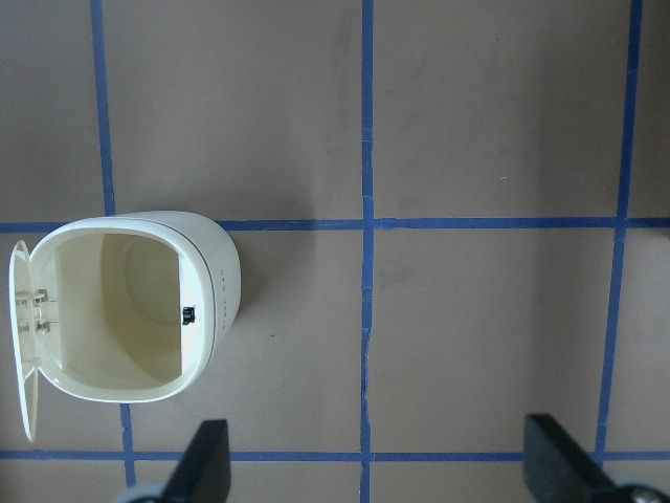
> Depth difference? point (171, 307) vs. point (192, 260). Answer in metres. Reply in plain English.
Just about 0.136 m.
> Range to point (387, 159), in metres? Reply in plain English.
Its depth is about 0.444 m.
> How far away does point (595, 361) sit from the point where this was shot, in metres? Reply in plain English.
Depth: 0.472 m.
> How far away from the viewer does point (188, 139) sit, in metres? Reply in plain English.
It's roughly 0.444 m from the lens.
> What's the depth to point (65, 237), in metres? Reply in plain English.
About 0.324 m.
